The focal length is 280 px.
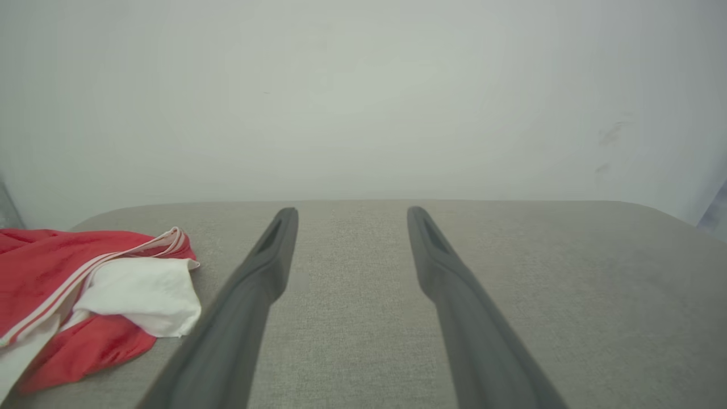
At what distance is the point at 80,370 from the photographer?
18.7cm

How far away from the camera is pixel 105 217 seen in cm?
41.9

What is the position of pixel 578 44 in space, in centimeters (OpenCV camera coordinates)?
(47.3, -33.0, 57.8)

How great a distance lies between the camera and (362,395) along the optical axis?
199 millimetres

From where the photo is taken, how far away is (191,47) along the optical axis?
0.500 metres

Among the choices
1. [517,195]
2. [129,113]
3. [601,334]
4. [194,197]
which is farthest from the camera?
[517,195]

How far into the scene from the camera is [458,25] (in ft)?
1.766

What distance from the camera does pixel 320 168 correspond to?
0.629 metres

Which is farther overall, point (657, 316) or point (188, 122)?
point (188, 122)

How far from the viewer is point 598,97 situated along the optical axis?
63.6 centimetres

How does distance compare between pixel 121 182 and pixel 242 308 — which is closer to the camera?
pixel 242 308

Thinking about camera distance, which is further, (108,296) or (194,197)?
(194,197)

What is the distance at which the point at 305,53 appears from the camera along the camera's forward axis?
20.80 inches

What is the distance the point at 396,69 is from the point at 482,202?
314 millimetres

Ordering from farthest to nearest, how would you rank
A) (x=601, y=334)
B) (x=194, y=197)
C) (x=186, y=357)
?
(x=194, y=197) → (x=601, y=334) → (x=186, y=357)

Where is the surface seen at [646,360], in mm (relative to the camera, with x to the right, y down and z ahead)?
(257, 149, 230)

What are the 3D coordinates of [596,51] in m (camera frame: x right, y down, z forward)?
(0.523, -0.321, 0.589)

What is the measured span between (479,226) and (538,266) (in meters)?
0.100

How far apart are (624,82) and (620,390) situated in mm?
730

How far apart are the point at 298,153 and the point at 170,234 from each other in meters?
0.350

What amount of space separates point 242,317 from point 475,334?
53mm

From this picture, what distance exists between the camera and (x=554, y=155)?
68.7 centimetres

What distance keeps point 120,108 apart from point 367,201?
519 mm
